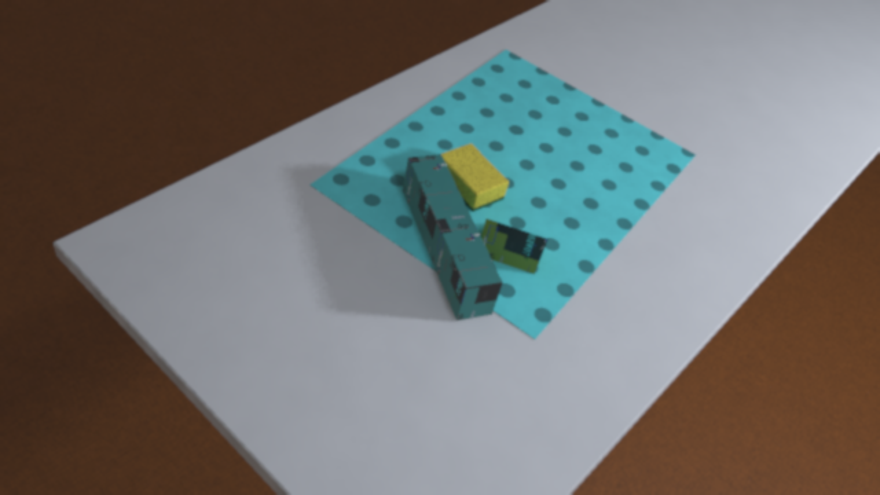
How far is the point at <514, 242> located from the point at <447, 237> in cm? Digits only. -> 9.5
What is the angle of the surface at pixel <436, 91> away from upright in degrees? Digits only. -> 87
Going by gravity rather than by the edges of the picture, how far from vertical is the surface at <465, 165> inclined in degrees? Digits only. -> 90
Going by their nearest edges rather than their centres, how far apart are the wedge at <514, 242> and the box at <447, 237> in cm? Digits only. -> 1.5
